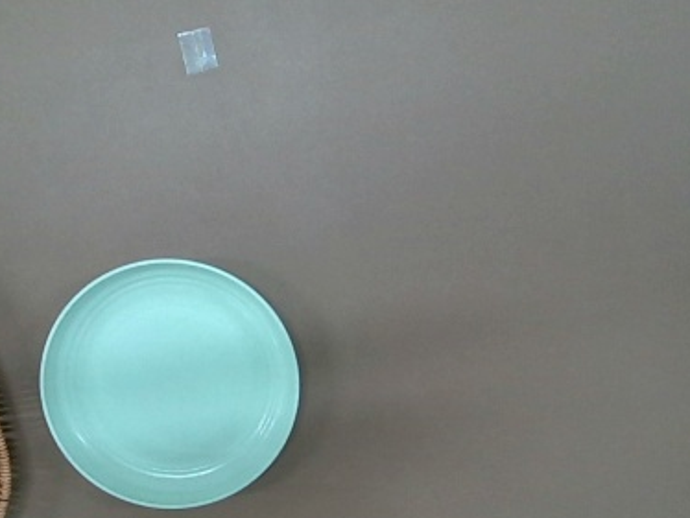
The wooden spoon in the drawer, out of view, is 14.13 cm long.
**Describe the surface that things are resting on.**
A plain grey-brown surface

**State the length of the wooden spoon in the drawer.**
14.13 cm

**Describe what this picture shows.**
A round mint-green plate sits on a plain grey-brown surface, with a small clear, shiny patch above it and the edge of a woven brown item at the left.

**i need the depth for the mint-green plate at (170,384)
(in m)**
0.55 m

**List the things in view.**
Plate, small clear patch, edge of a woven brown item

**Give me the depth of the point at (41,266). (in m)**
0.53 m

